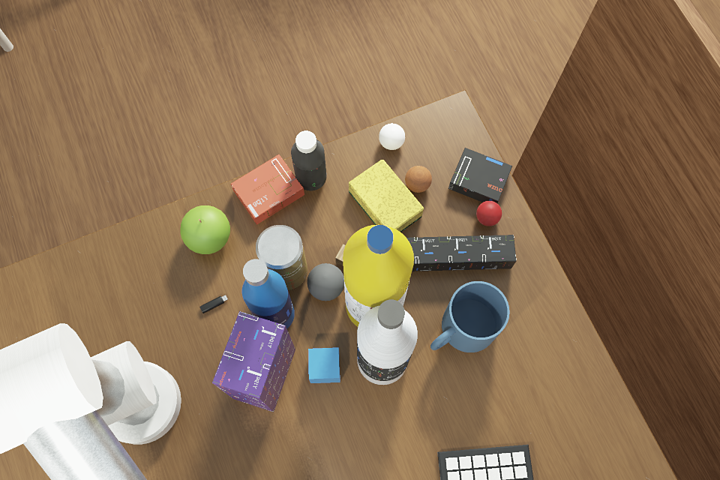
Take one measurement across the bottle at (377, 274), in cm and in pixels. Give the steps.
True size ≈ 8.1 cm
Endpoints: (344, 277), (410, 273)
Size in pixels = √((410 - 344)² + (277 - 273)²) = 66 px
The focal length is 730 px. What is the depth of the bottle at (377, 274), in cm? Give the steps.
Distance from the camera = focal length × true size / size in pixels = 730 × 8.1 / 66 = 89.6 cm
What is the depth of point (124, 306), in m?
1.12
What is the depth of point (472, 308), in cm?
111.8
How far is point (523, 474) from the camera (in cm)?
102.8
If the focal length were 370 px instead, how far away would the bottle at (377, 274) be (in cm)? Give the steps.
Distance from the camera = focal length × true size / size in pixels = 370 × 8.1 / 66 = 45.4 cm
